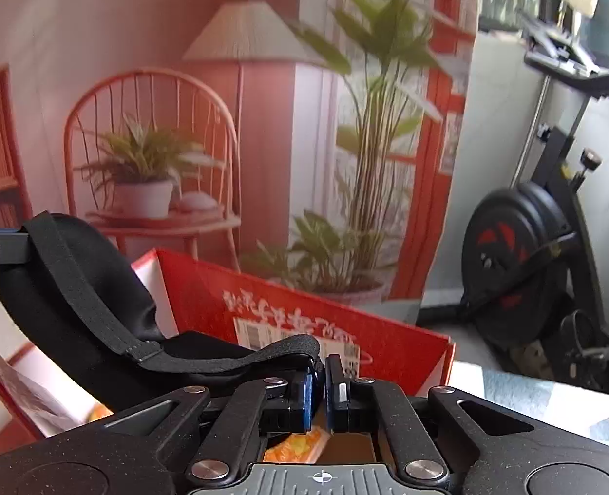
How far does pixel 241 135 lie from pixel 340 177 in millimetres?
235

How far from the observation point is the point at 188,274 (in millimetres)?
360

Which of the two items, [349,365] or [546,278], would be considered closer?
[349,365]

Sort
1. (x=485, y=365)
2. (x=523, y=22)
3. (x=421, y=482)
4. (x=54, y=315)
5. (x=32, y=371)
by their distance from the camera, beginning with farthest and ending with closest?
(x=485, y=365), (x=523, y=22), (x=32, y=371), (x=54, y=315), (x=421, y=482)

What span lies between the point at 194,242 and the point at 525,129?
3.807ft

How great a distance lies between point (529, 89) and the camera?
1018 millimetres

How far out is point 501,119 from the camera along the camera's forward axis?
106.7cm

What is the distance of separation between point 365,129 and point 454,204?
603mm

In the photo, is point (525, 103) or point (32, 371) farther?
point (525, 103)

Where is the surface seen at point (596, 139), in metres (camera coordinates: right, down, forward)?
(0.902, -0.365, 0.827)

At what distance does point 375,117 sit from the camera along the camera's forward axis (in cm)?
73.7

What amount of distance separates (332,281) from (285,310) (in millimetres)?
609

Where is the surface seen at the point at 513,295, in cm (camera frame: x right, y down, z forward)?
(59.7, 12.8, 91.4)

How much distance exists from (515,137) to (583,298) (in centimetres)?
68.3

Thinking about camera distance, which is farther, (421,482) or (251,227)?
(251,227)

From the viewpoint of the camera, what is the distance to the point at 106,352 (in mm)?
162

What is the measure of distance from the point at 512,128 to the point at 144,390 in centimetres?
132.7

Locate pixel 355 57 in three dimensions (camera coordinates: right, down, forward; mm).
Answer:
(100, -392, 669)

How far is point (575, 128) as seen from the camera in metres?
0.675

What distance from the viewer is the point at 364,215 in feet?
2.782

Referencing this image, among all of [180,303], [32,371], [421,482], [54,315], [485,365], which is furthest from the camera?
[485,365]

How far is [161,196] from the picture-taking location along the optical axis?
772 mm

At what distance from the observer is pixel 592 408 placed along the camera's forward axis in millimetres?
328
